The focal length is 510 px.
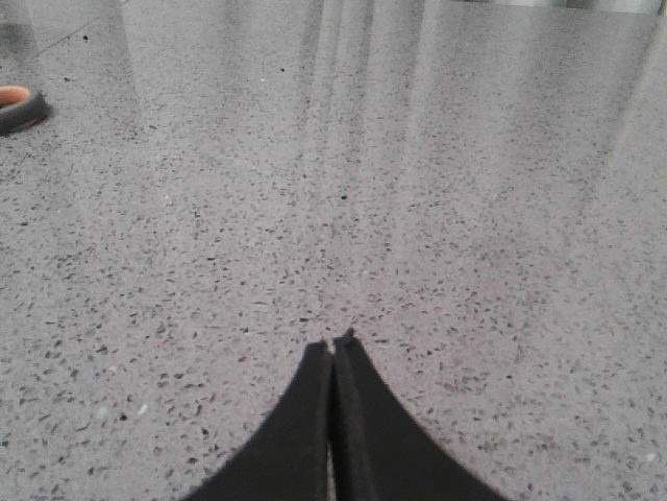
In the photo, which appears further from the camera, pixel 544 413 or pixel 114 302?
pixel 114 302

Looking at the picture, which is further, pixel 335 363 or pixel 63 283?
pixel 63 283

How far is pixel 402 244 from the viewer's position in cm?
22.1

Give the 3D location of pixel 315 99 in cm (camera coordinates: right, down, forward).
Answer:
(-1.0, -9.0, 33.5)

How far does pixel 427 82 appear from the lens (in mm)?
371

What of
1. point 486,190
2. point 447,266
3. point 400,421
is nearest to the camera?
point 400,421

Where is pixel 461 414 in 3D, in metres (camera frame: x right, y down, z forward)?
(0.039, 0.053, 0.155)

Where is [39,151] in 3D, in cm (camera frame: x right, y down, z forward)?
(-14.6, -4.3, 25.9)

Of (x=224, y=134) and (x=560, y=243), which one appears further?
(x=224, y=134)

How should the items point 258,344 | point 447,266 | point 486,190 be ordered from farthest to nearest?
point 486,190 → point 447,266 → point 258,344

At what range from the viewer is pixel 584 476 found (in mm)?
143

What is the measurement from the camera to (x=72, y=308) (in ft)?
0.588

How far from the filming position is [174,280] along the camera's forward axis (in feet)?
0.636

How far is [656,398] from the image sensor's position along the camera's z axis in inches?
6.53

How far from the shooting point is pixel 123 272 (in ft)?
0.640

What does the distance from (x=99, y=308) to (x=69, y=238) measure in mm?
45

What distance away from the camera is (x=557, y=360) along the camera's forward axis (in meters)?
0.175

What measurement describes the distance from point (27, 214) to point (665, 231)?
28.7cm

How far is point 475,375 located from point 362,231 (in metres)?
0.083

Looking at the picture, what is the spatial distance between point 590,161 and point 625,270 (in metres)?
0.098

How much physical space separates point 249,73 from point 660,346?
0.956ft

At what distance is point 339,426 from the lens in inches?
3.54

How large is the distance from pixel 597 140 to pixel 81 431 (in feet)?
1.023
